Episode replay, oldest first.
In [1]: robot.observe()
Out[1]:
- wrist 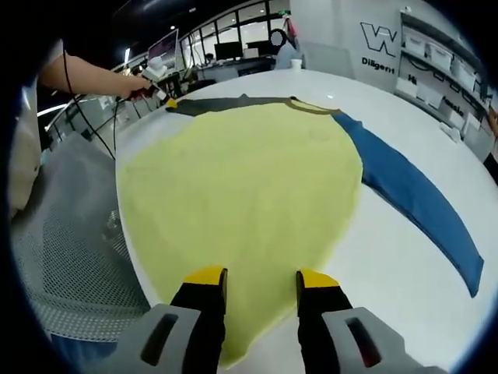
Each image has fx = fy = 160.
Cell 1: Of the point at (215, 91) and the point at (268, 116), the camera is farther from the point at (215, 91).
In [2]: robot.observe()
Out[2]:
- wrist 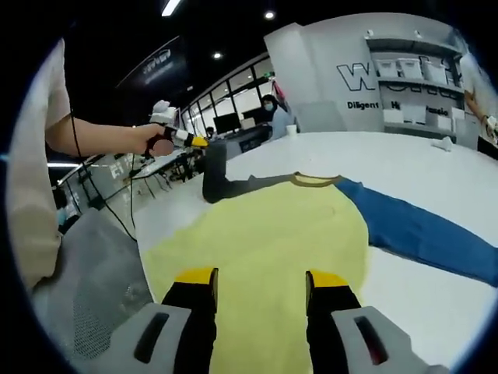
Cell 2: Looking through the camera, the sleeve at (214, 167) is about 445 mm away.
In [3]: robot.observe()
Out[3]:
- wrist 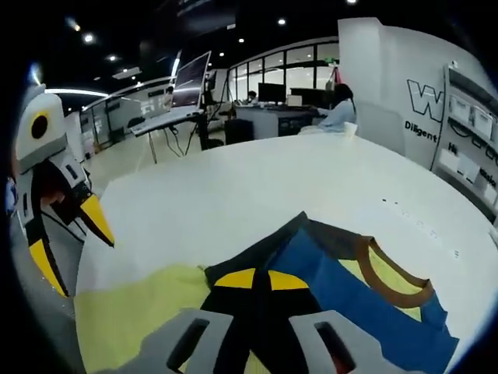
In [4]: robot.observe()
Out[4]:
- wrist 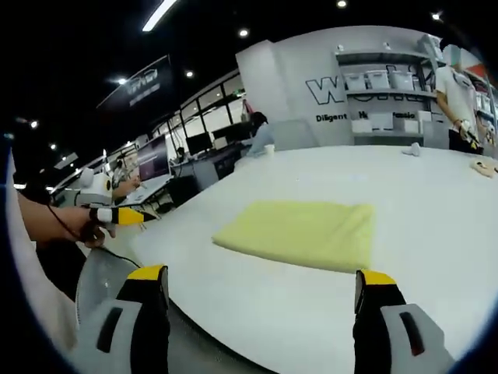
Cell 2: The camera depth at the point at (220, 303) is 166 mm.
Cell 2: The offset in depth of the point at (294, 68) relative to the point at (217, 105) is -2615 mm.
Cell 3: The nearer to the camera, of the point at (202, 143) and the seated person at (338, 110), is the point at (202, 143).
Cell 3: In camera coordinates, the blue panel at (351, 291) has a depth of 131 mm.
